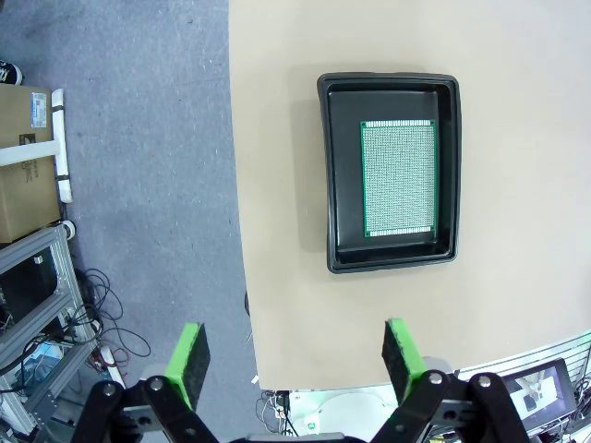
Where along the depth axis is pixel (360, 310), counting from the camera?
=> about 374 millimeters
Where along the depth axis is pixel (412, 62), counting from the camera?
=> about 296 millimeters
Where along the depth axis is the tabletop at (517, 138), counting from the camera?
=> about 316 millimeters
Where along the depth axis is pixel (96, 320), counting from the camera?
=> about 1331 millimeters
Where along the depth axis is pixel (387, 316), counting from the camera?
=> about 377 millimeters
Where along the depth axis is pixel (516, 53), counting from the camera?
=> about 287 millimeters
